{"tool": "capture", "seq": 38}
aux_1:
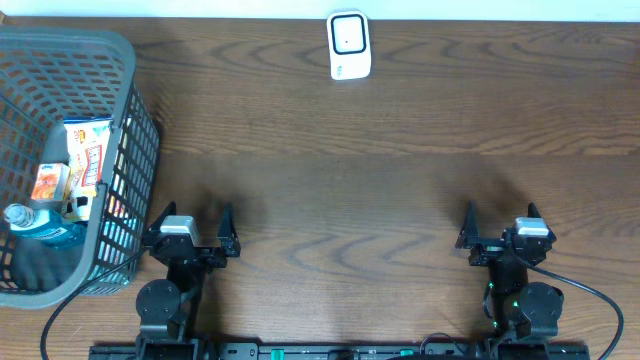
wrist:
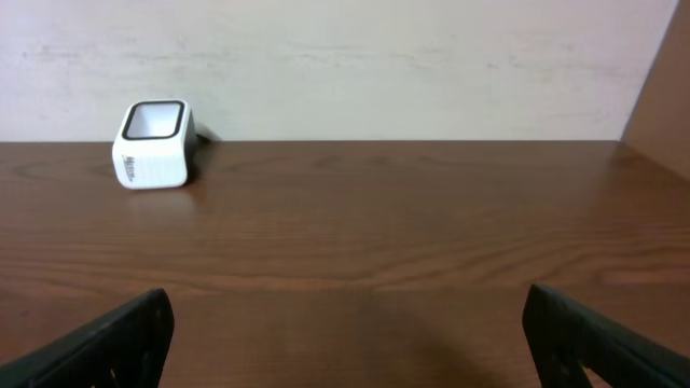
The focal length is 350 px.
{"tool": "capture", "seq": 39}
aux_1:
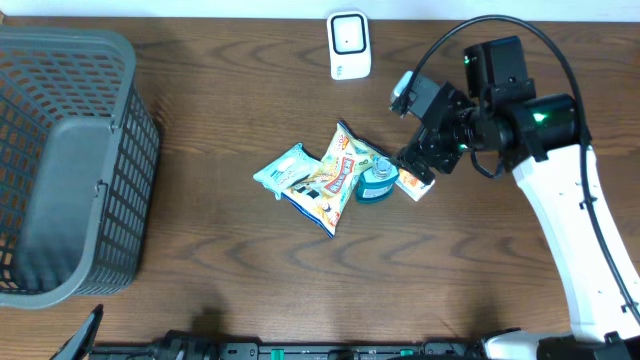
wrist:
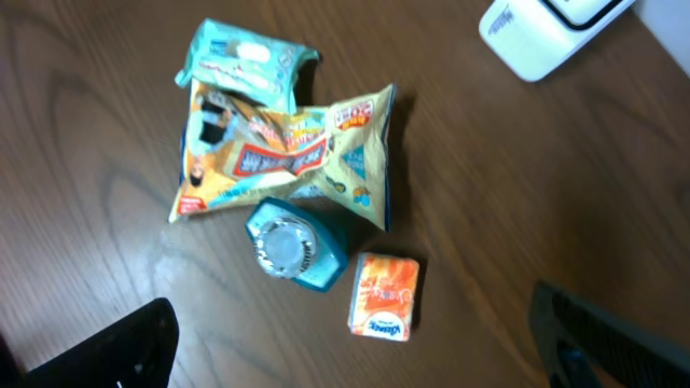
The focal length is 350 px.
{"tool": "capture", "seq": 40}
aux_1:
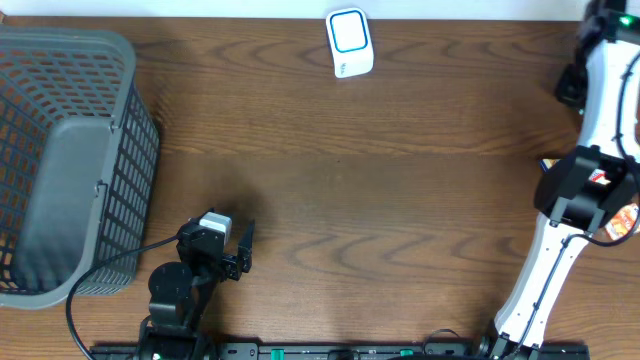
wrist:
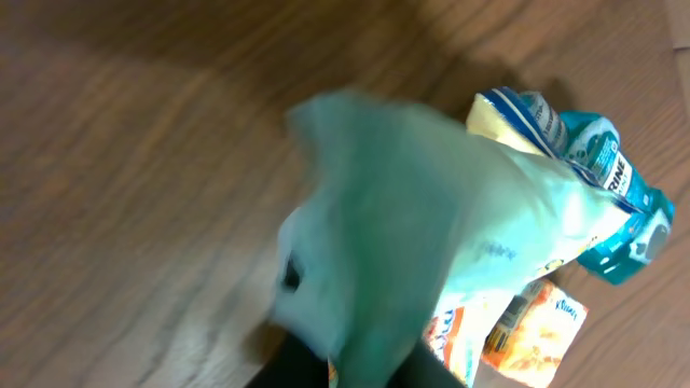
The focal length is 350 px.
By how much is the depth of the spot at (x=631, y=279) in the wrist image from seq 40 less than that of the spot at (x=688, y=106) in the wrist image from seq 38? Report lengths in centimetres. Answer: 18.7 cm
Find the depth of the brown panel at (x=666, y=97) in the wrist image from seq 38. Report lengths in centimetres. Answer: 54.0 cm
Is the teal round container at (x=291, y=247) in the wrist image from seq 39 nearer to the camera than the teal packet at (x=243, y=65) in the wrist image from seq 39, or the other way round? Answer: the teal round container
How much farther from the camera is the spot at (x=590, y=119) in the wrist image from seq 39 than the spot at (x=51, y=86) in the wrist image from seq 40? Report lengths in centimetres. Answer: 22.5 cm
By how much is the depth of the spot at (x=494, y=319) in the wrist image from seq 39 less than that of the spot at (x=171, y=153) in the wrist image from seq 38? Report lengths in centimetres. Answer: 10.0 cm
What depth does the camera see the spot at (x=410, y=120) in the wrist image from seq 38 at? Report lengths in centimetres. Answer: 59.5 cm
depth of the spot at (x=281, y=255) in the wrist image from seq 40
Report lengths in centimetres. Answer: 19.3 cm
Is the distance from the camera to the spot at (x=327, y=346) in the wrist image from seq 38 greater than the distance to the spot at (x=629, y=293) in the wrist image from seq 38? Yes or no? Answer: no
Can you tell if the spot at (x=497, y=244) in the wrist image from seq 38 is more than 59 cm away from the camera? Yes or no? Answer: no
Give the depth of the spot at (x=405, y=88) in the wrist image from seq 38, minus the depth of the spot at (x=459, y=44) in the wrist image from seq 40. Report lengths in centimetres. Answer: 35.8 cm
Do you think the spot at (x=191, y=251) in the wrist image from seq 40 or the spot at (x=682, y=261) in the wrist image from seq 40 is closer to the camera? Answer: the spot at (x=191, y=251) in the wrist image from seq 40
